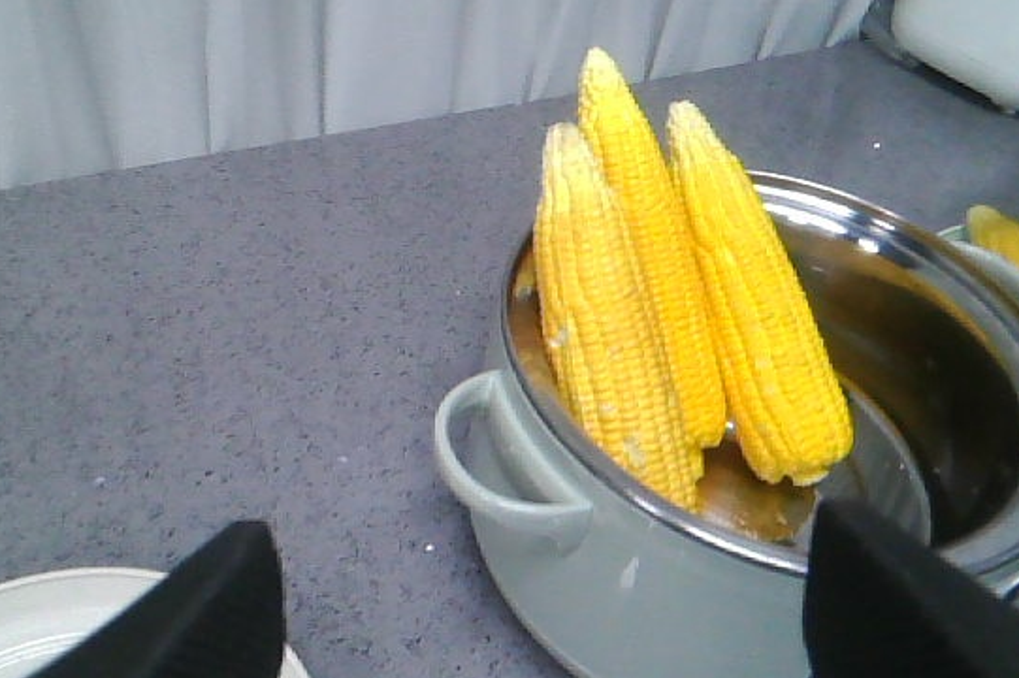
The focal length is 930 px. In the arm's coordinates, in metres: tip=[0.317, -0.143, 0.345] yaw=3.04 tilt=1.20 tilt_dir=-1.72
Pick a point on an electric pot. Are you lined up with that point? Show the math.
Electric pot: pixel (665, 603)
Spot straight below the gripper: below the picture
Error right in the picture ≈ 0.072 m
Error up in the picture ≈ 0.109 m
Picture right, in the arm's axes = (cos(yaw), sin(yaw)) = (cos(3.04), sin(3.04)) = (-0.995, 0.101)
Picture up, in the arm's axes = (-sin(yaw), cos(yaw)) = (-0.101, -0.995)
Move = error right × picture right + error up × picture up = 0.072 × (-0.995, 0.101) + 0.109 × (-0.101, -0.995) = (-0.083, -0.101) m
Target = tip + move = (0.317, -0.143) + (-0.083, -0.101) = (0.234, -0.244) m
Length of the move = √((-0.083)² + (-0.101)²) = 0.131 m
Lined up (within 0.02 m)? 0.131 ≥ 0.02, so no
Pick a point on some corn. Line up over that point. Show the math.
Corn: pixel (786, 403)
Spot straight below the gripper: below the picture
Error right in the picture ≈ 0.139 m
Error up in the picture ≈ 0.213 m
Picture right, in the arm's axes = (cos(yaw), sin(yaw)) = (cos(3.04), sin(3.04)) = (-0.995, 0.101)
Picture up, in the arm's axes = (-sin(yaw), cos(yaw)) = (-0.101, -0.995)
Move = error right × picture right + error up × picture up = 0.139 × (-0.995, 0.101) + 0.213 × (-0.101, -0.995) = (-0.160, -0.198) m
Target = tip + move = (0.317, -0.143) + (-0.160, -0.198) = (0.157, -0.341) m
Length of the move = √((-0.160)² + (-0.198)²) = 0.255 m
Lined up before moving (within 0.02 m)? 0.255 ≥ 0.02, so no
